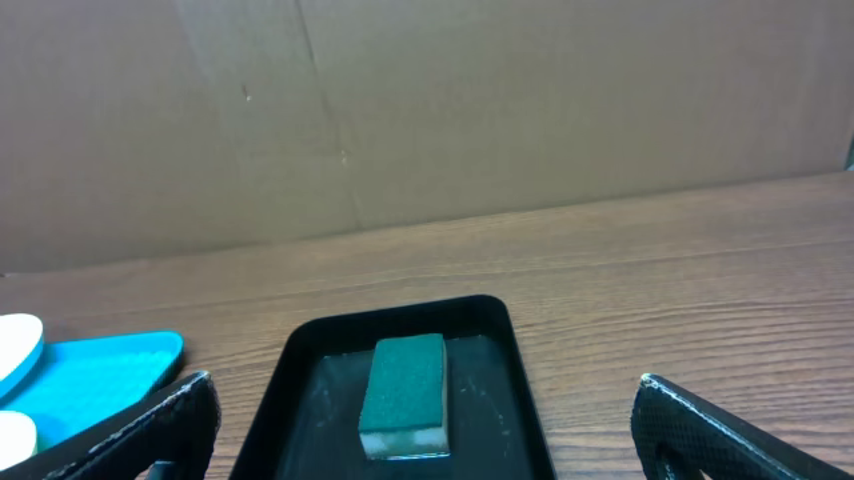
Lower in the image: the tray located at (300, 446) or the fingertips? The tray located at (300, 446)
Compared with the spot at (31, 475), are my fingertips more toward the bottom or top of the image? Top
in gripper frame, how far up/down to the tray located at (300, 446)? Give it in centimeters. Down 19.8 cm
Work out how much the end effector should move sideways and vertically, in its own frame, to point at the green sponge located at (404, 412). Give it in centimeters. Left 1.3 cm, then down 15.3 cm
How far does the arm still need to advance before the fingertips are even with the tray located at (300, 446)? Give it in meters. Approximately 0.151 m
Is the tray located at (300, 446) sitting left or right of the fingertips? Left
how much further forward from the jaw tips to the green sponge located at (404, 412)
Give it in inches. Approximately 5.5 in
